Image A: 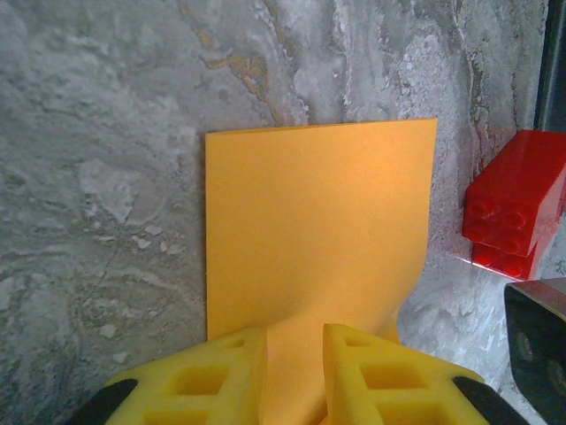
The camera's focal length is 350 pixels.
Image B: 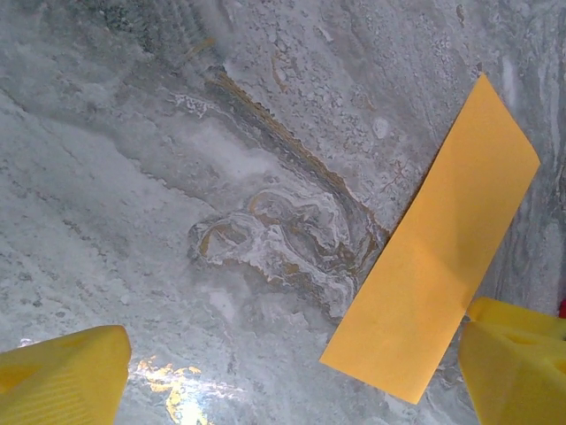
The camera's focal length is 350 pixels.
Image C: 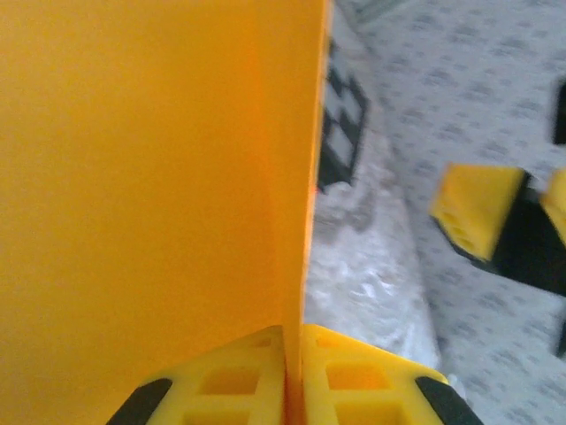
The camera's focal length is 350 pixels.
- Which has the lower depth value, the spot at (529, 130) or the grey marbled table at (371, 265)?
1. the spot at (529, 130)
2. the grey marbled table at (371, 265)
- 2. the grey marbled table at (371, 265)
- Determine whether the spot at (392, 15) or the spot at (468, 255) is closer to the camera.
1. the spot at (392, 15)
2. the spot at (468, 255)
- 2. the spot at (468, 255)
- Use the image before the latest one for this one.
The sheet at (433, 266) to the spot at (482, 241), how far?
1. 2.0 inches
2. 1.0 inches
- 1. 2.0 inches
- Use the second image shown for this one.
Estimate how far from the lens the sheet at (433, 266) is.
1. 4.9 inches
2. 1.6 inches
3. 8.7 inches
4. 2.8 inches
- 3. 8.7 inches
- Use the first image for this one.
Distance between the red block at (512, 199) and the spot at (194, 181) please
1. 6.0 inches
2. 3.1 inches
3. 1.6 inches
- 1. 6.0 inches
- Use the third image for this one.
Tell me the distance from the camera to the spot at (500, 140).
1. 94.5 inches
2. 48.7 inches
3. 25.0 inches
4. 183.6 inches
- 3. 25.0 inches
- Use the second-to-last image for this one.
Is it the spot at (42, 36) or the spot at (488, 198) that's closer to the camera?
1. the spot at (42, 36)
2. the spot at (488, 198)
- 1. the spot at (42, 36)
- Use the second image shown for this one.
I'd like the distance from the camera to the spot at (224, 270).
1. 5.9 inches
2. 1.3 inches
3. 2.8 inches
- 1. 5.9 inches
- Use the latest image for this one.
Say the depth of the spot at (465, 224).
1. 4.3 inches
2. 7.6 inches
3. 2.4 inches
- 2. 7.6 inches
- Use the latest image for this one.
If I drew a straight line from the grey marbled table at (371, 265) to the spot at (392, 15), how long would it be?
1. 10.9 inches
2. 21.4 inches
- 2. 21.4 inches
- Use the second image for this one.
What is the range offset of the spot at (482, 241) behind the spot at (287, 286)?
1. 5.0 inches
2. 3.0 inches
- 2. 3.0 inches
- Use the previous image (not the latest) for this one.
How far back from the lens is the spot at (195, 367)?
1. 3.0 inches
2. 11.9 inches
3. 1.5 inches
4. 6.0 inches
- 4. 6.0 inches
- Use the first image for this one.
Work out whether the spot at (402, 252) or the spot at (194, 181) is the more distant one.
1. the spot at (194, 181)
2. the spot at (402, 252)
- 2. the spot at (402, 252)
